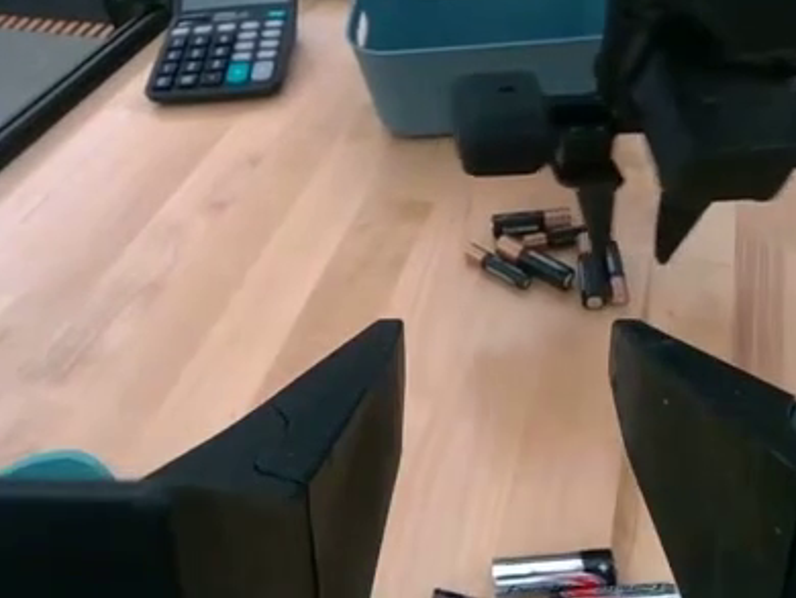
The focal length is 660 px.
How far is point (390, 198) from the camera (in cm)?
44.7
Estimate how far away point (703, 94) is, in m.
0.235
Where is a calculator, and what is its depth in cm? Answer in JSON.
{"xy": [225, 52], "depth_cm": 57.2}
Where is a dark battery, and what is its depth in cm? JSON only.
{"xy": [533, 262], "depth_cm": 38.4}
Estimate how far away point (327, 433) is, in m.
0.067
